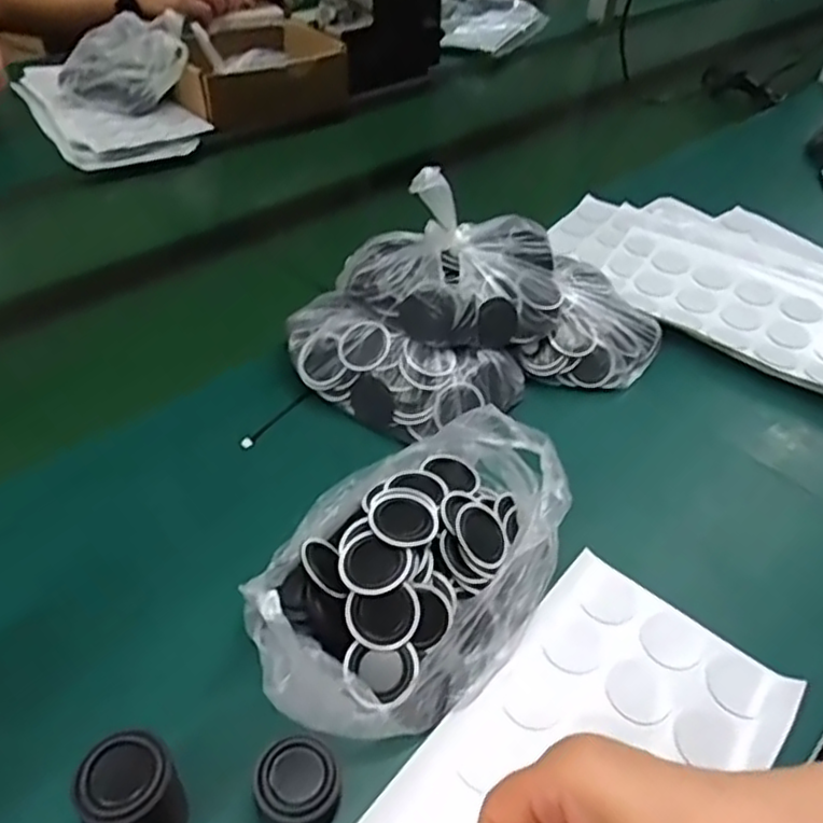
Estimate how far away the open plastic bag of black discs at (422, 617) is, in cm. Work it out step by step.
Edges: (540, 431), (290, 718)
Physical size ≈ 21.2 cm
Size in pixels = √((540 - 290)² + (718 - 431)²) = 381 px
Focal length ≈ 720 px
Depth = focal length × physical size / size in pixels = 720 × 21.2 / 381 = 40.1 cm
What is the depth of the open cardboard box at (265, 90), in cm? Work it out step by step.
Edges: (173, 91), (348, 62)
Physical size ≈ 23.4 cm
Size in pixels = √((348 - 173)² + (91 - 62)²) = 177 px
Depth = focal length × physical size / size in pixels = 720 × 23.4 / 177 = 95.2 cm
